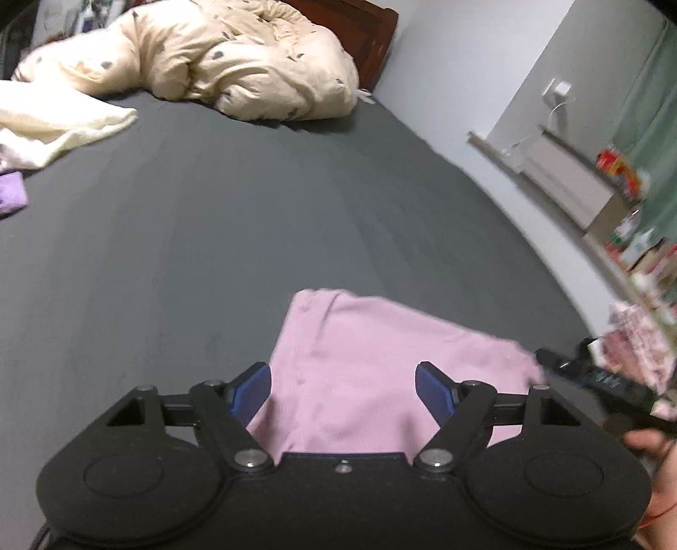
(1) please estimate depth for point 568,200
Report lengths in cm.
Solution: approximately 59.9 centimetres
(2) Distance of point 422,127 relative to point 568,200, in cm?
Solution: approximately 80.3 centimetres
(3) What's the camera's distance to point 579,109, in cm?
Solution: approximately 81.2 centimetres
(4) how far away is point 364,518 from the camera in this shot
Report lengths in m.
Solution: approximately 0.044 metres
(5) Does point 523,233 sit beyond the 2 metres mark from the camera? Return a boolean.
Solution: false
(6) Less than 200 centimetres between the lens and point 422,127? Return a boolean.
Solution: true
